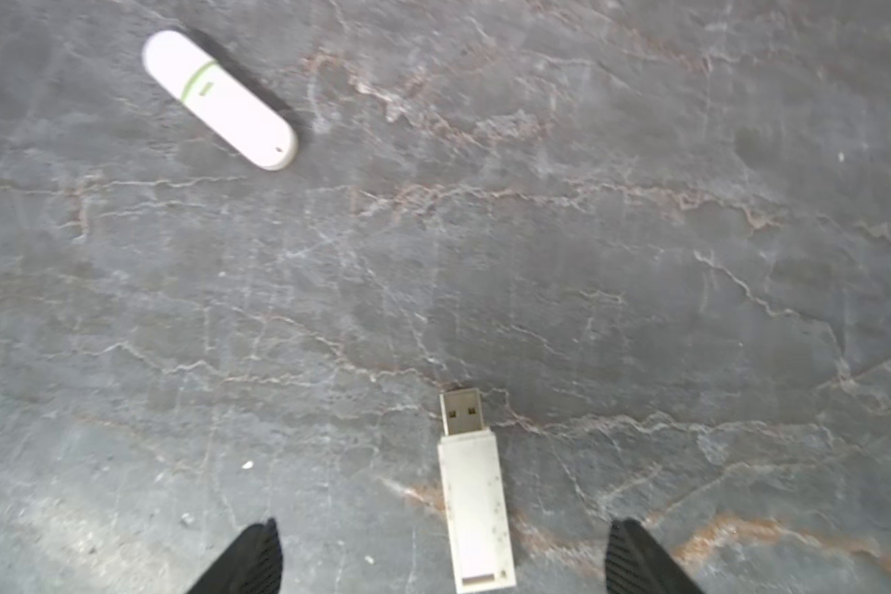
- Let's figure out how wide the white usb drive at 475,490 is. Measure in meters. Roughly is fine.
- 0.02 meters.
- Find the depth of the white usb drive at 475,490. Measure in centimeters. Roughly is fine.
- 15 centimeters.
